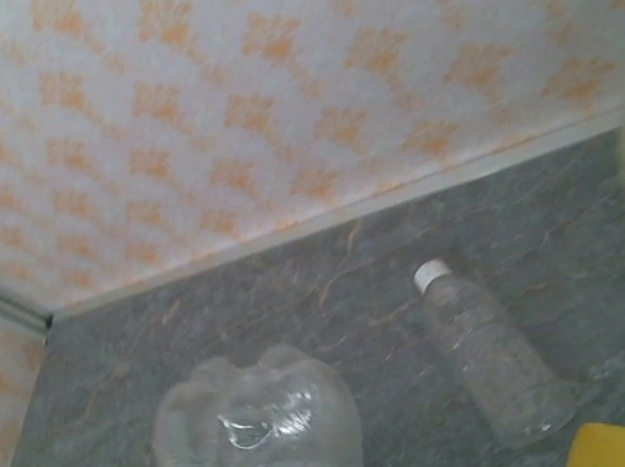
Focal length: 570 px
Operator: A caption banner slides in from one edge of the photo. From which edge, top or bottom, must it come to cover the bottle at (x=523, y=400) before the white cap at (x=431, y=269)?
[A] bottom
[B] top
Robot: [A]
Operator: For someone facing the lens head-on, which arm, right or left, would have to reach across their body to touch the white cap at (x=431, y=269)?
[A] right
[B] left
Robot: [A]
